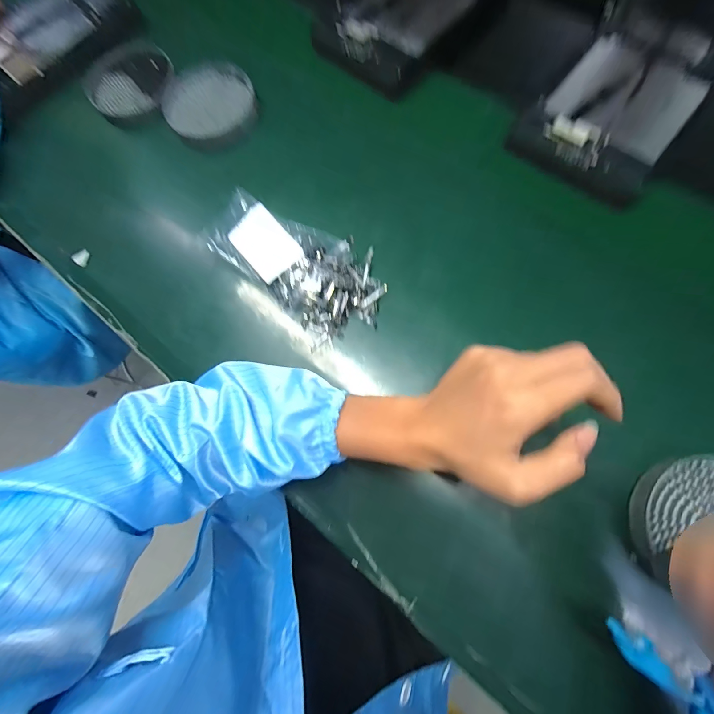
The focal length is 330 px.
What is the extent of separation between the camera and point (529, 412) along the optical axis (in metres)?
0.187

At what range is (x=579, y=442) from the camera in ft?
0.639

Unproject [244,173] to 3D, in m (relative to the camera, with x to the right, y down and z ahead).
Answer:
(-0.138, -0.225, 0.407)

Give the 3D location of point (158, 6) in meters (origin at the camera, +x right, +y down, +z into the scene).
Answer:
(-0.300, -0.529, 0.498)

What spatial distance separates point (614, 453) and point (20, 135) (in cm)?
81.2

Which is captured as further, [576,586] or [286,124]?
[286,124]

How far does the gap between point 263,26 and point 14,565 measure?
59.3cm

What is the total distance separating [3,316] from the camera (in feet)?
1.793

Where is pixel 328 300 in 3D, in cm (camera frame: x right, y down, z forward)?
(-3.0, -5.8, 34.2)

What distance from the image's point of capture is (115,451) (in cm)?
23.4

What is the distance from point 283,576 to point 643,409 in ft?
1.274

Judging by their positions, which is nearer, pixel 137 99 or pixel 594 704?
pixel 594 704

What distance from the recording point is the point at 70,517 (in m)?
0.187

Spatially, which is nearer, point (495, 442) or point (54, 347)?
point (495, 442)

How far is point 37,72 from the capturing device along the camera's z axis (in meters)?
0.463

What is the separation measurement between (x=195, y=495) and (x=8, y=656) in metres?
0.129

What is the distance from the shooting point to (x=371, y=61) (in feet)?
1.345

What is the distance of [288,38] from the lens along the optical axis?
0.428 meters

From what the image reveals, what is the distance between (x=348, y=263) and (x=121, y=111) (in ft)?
1.272

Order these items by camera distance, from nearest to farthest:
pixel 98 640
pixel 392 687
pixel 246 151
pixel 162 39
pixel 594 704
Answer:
pixel 98 640 < pixel 594 704 < pixel 392 687 < pixel 246 151 < pixel 162 39

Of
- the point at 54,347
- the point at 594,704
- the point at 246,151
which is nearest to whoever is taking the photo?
the point at 594,704

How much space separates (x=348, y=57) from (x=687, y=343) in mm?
503

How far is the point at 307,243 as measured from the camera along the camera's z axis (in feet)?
1.141
